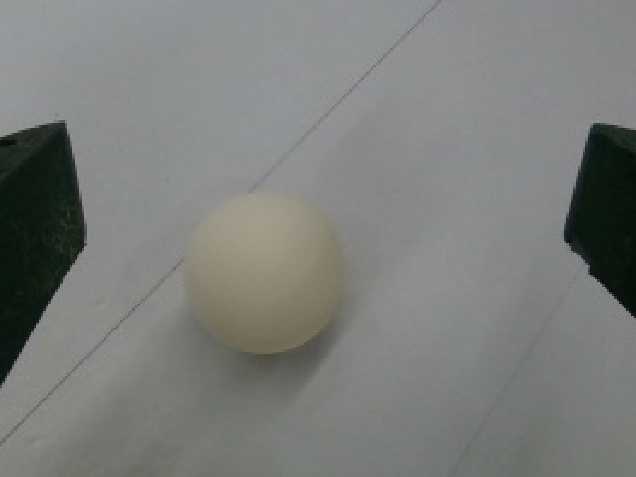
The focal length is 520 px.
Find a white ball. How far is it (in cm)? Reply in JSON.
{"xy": [263, 266], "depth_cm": 11.7}
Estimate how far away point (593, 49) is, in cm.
19.3
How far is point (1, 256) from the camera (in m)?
0.07
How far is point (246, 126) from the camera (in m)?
0.17
